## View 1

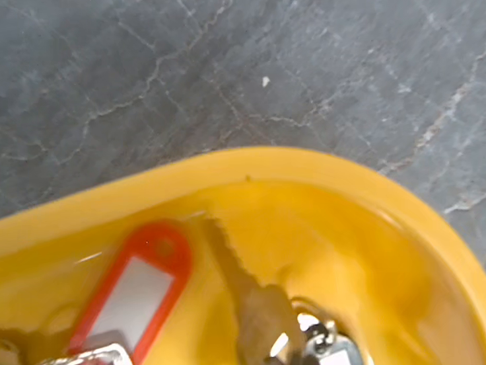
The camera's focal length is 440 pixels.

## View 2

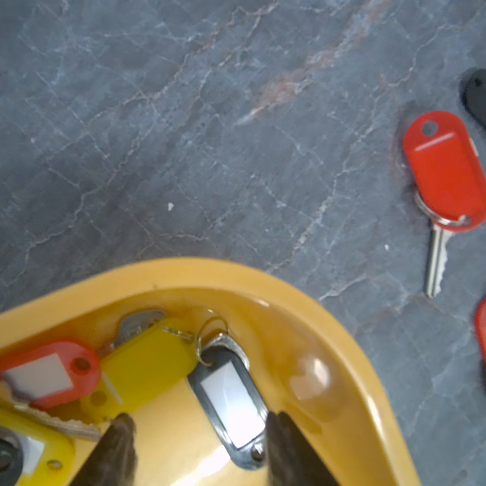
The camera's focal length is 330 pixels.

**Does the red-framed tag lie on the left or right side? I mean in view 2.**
right

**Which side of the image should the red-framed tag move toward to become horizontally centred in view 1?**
right

